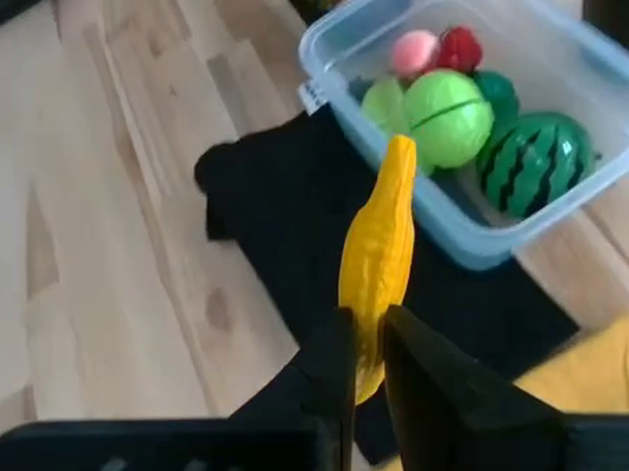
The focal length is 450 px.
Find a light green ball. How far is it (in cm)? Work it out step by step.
Location: (449, 112)
Opposite edges: (430, 72), (468, 161)
Size in pixels = √((468 − 430)² + (161 − 72)²) = 97 px
Actual size ≈ 5.2 cm
Distance from the camera = focal length × actual size ÷ size in pixels = 450 × 5.2 ÷ 97 = 24.1 cm
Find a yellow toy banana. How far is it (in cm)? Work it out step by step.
Location: (379, 246)
Opposite edges: (342, 264), (408, 274)
Size in pixels = √((408 − 342)² + (274 − 264)²) = 67 px
Actual size ≈ 1.6 cm
Distance from the camera = focal length × actual size ÷ size in pixels = 450 × 1.6 ÷ 67 = 10.7 cm
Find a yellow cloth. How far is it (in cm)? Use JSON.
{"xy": [613, 375], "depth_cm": 23.6}
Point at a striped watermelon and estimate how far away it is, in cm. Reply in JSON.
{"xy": [535, 156], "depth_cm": 23.0}
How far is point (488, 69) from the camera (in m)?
0.288
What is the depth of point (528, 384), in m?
0.243
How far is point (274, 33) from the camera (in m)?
0.394
